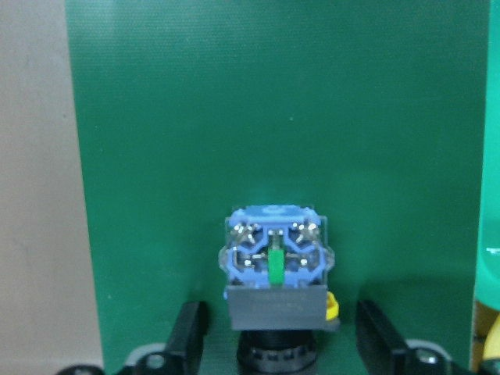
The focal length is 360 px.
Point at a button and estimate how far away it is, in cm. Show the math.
Location: (276, 265)
Edges: (276, 249), (276, 284)
Apparent size = 284 - 249 = 35 px
Physical size ~ 1.2 cm
Depth = focal length * physical size / apparent size = 360 * 1.2 / 35 = 12.3 cm
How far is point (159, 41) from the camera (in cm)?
12.9
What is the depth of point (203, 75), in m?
0.130
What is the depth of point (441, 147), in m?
0.132
